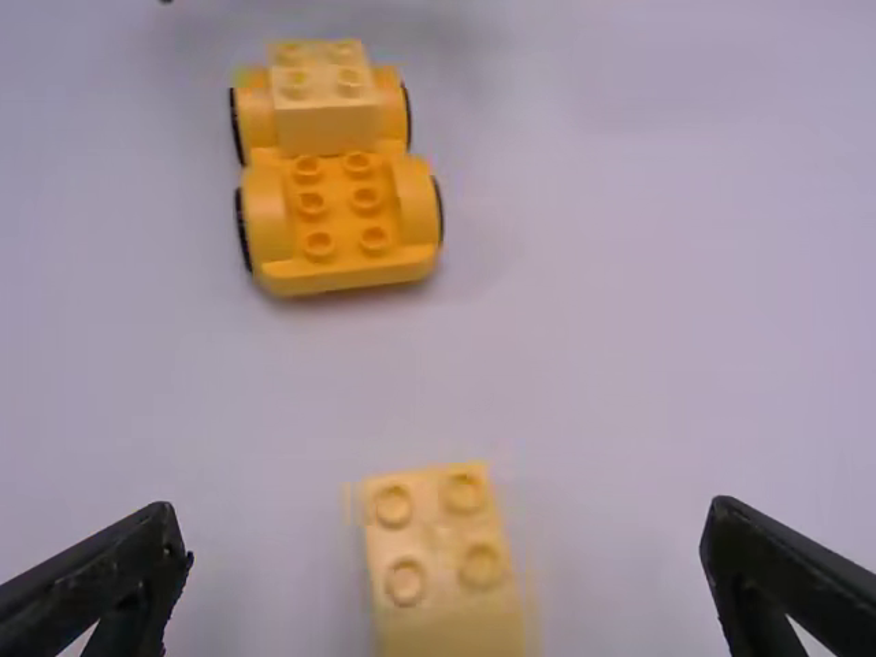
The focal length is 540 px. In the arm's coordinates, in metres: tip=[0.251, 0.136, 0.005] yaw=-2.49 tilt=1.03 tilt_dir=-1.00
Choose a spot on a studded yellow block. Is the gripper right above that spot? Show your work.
Studded yellow block: at (445, 594)
Where the gripper would land: (428, 558)
Offset right in the image ≈ 0.003 m
Offset up in the image ≈ -0.007 m
Image right, in the arm's axes = (cos(yaw), sin(yaw)) = (cos(-2.49), sin(-2.49)) = (-0.795, -0.606)
Image up, in the arm's axes = (-sin(yaw), cos(yaw)) = (0.606, -0.795)
Move = offset right × image right + offset up × image up = 0.003 × (-0.795, -0.606) + (-0.007) × (0.606, -0.795) = (-0.007, 0.004) m
New position = tip + move = (0.251, 0.136) + (-0.007, 0.004) = (0.244, 0.140) m
Length of the move = √((-0.007)² + 0.004²) = 0.008 m
Lined up (within 0.02 m)? 0.008 < 0.02, so yes
